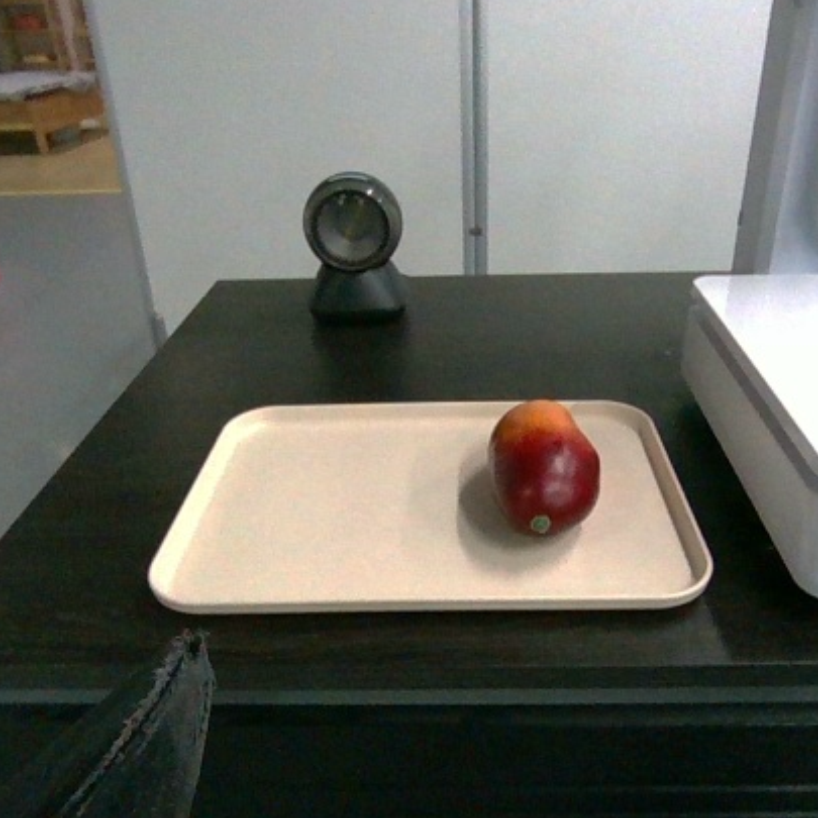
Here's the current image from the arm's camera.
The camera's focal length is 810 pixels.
The lateral shift required before the jaws line up with the mango at column 544, row 469 is 3.8 cm right.
Along the tool axis, the mango at column 544, row 469 sits beyond the tool tip by 30.6 cm.
